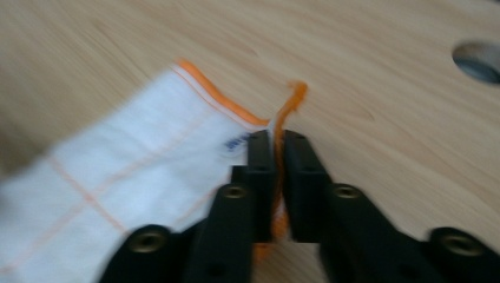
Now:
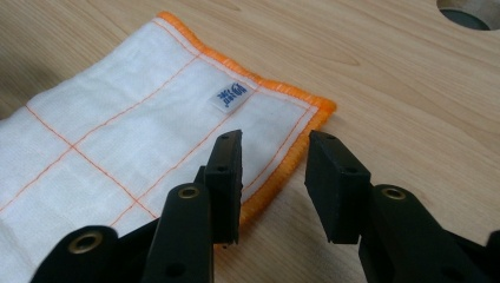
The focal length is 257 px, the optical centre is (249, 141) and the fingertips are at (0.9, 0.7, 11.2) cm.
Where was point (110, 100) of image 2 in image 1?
[128, 151]
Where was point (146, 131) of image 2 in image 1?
[159, 182]
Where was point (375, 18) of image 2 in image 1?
[391, 68]
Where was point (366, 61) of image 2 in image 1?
[380, 116]
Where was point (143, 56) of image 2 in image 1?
[162, 105]
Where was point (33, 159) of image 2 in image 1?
[52, 211]
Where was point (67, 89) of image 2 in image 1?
[88, 138]
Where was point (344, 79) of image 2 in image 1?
[357, 133]
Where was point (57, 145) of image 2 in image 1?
[75, 196]
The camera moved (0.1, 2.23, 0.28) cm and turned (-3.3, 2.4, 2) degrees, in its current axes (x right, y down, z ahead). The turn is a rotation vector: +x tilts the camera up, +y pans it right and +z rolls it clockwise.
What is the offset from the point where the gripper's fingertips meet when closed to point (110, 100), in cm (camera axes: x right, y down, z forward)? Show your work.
Same point in image 1: (128, 151)
Lens distortion: small
Corrected for the turn = (128, 151) rotated by (3.3, -2.4, -2) degrees = (115, 141)
Disparity in y = 141 − 100 = 41 px
Pixels from centre = 141 − 141 = 0 px
Depth = (focal length × move down − pixels from centre × move ahead) ÷ disparity = (257 × 2.23 − 0 × 0.28) ÷ 41 = (573.11 − 0) ÷ 41 = 573.11 ÷ 41 = 14.0 cm
Right of the camera = (x − centre x) × depth ÷ focal length = (110 − 249) × 14.0 ÷ 257 = -7.6 cm
Down from the camera = (y − centre y) × depth ÷ focal length = (100 − 141) × 14.0 ÷ 257 = -2.2 cm
Offset = (right, down, depth) − fingertips = (-7.6, -2.2, 14.0) − (0.9, 0.7, 11.2) = (-8.5, -2.9, 2.8) cm
Between the fingers? no
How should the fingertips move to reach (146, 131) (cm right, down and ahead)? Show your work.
Same point in image 1: (159, 182)
Lens distortion: small
Corrected for the turn = (159, 182) rotated by (3.3, -2.4, -2) degrees = (149, 171)
Disparity in y = 171 − 131 = 40 px
Pixels from centre = 171 − 141 = 30 px
Depth = (focal length × move down − pixels from centre × move ahead) ÷ disparity = (257 × 2.23 − 30 × 0.28) ÷ 40 = (573.11 − 8.4) ÷ 40 = 564.71 ÷ 40 = 14.1 cm
Right of the camera = (x − centre x) × depth ÷ focal length = (146 − 249) × 14.1 ÷ 257 = -5.7 cm
Down from the camera = (y − centre y) × depth ÷ focal length = (131 − 141) × 14.1 ÷ 257 = -0.5 cm
Offset = (right, down, depth) − fingertips = (-5.7, -0.5, 14.1) − (0.9, 0.7, 11.2) = (-6.6, -1.2, 2.9) cm
Between the fingers? no
